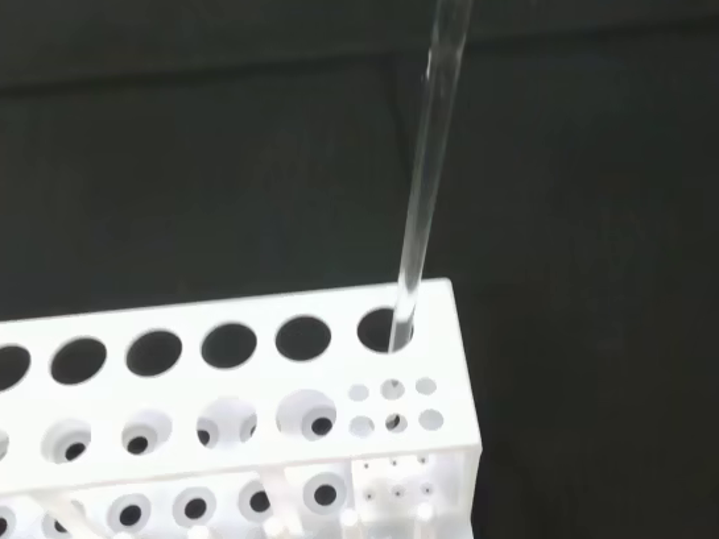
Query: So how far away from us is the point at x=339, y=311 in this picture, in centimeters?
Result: about 31.3 centimeters
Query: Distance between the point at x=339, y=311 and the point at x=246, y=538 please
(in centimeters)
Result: about 11.2 centimeters
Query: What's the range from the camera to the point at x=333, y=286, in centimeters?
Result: about 42.4 centimeters
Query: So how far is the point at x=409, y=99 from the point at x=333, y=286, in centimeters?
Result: about 14.8 centimeters
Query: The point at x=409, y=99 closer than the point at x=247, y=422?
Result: no
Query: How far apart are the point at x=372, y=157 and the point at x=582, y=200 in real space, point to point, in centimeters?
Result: about 12.2 centimeters
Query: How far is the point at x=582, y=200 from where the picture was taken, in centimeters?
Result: about 45.1 centimeters
